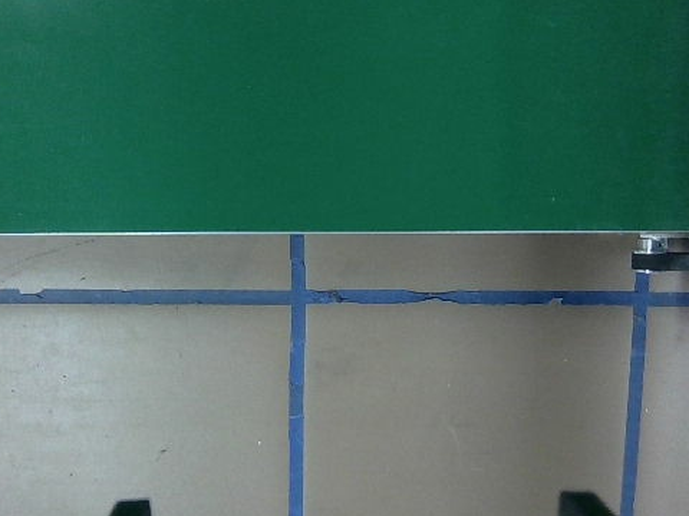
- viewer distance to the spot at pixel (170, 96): 0.373 m
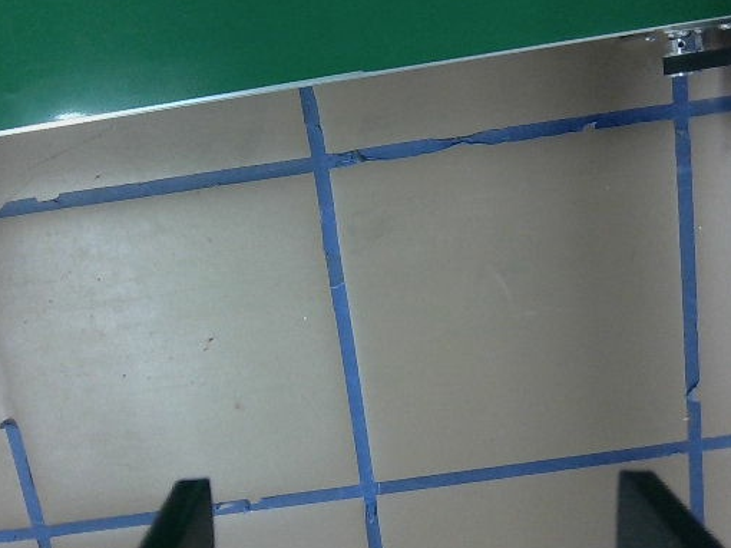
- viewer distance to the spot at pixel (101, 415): 0.482 m
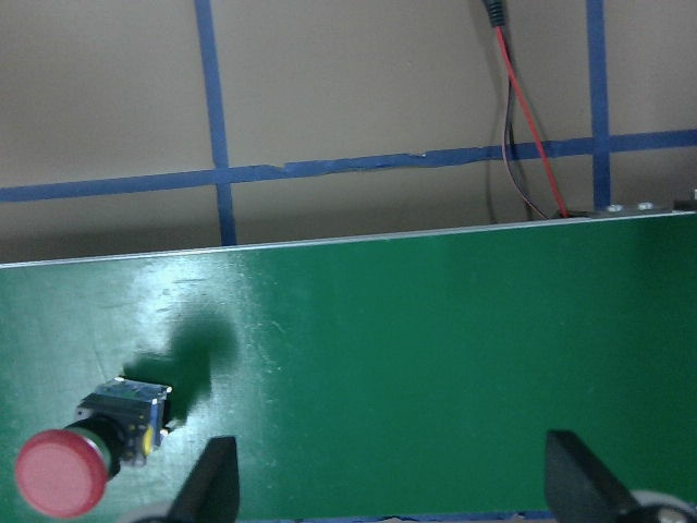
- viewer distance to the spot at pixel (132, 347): 0.274 m
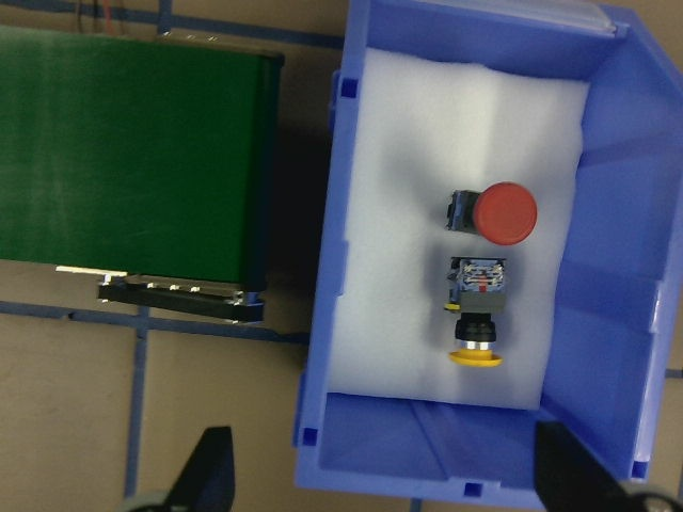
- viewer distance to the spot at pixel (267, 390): 0.413 m
